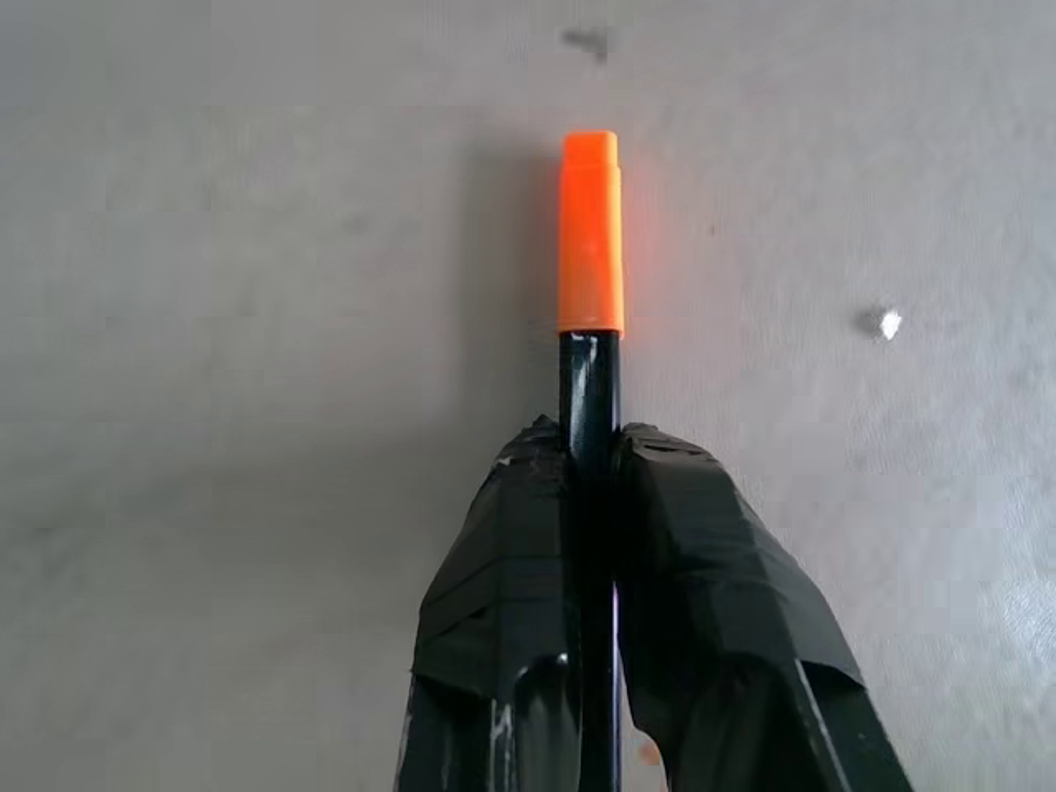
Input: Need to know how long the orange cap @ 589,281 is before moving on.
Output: I'd say 1.3 inches.
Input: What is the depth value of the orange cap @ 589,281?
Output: About 4.0 inches.
